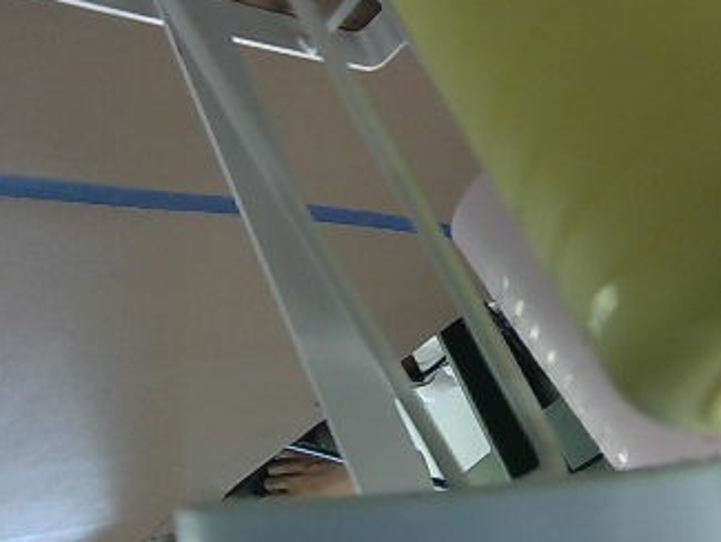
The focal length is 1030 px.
The camera sees the surface at (x=100, y=125) at a depth of 29.2 cm.
The surface at (x=322, y=385) is at a depth of 21.0 cm.
Compared with the surface at (x=489, y=538), the surface at (x=393, y=483) is farther from the lens by 11.9 cm.
